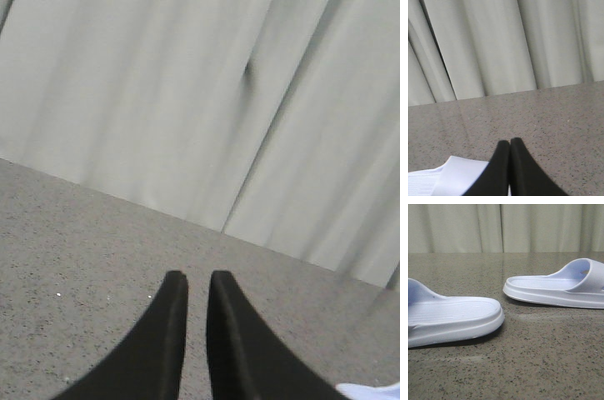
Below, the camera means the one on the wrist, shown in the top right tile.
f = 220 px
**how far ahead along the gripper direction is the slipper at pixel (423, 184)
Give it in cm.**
19.0 centimetres

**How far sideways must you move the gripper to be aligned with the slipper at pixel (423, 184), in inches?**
left 5.5 inches

